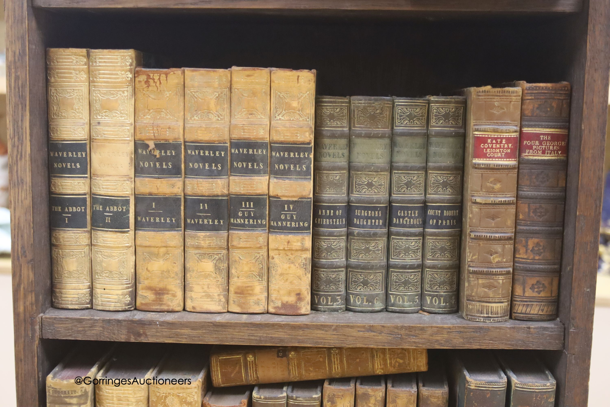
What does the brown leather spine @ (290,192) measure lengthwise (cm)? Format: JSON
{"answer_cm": 17.3}
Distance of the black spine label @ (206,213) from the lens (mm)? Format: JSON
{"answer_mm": 481}
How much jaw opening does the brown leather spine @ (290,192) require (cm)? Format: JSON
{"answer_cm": 2.9}
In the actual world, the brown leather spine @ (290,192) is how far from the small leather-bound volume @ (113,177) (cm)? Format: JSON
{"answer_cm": 12.7}
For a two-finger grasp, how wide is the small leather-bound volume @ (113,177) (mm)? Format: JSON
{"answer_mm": 30}
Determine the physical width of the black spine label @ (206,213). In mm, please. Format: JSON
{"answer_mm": 32}
